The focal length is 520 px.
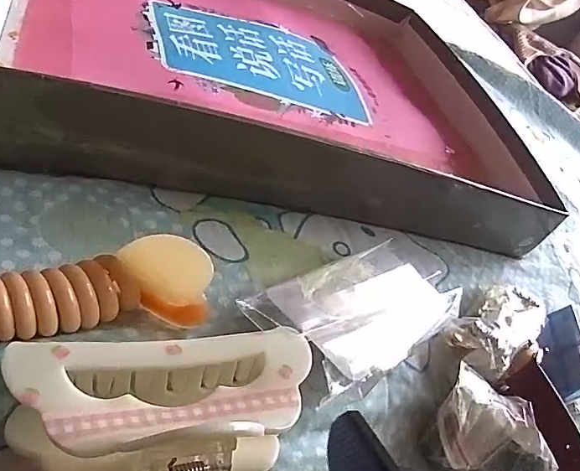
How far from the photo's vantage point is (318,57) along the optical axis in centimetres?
30.6

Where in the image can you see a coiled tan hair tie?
[18,306]

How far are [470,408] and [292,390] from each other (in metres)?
0.09

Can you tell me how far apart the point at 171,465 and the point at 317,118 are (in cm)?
20.0

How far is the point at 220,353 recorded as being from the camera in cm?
12.0

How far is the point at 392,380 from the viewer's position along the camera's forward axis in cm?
17.8

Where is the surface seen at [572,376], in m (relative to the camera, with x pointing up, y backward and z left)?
(-0.060, -0.214, -0.139)

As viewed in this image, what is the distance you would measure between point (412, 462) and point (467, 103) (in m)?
0.26

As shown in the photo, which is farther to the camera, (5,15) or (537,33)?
(537,33)

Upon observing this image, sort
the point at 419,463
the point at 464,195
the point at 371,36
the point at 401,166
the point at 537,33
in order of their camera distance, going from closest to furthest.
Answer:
the point at 419,463 < the point at 401,166 < the point at 464,195 < the point at 371,36 < the point at 537,33

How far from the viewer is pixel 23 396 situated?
91 millimetres

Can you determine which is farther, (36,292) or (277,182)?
(277,182)

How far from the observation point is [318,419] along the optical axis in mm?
150

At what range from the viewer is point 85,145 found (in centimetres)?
15.3

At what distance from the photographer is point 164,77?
22.0 cm

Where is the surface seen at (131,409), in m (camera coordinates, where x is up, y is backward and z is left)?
(-0.036, -0.099, 0.032)

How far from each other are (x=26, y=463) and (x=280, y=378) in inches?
2.55

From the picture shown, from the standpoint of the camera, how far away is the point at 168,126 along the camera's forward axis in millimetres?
156

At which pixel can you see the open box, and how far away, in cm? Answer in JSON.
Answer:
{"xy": [228, 155], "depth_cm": 17.2}
